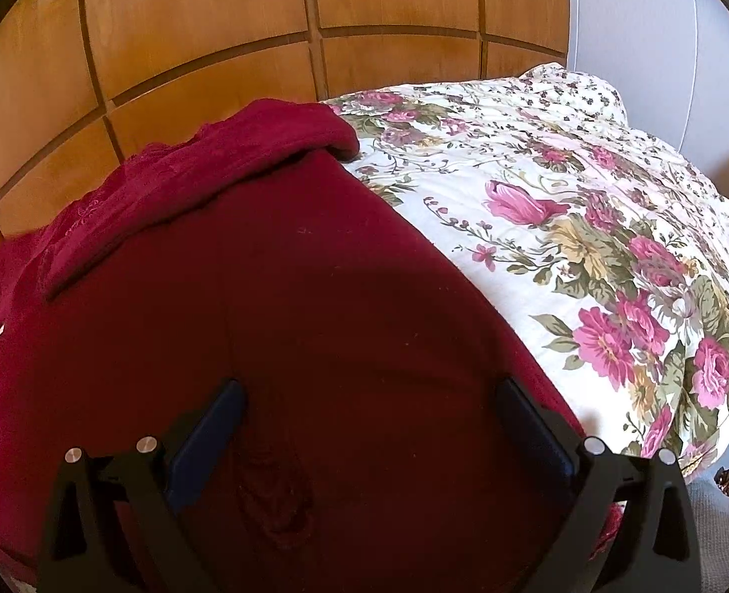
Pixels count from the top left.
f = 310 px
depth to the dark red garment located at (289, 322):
125 mm
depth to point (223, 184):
197 mm
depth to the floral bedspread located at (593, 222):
173 mm
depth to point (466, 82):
498 mm
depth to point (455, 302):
123 mm
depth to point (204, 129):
312 mm
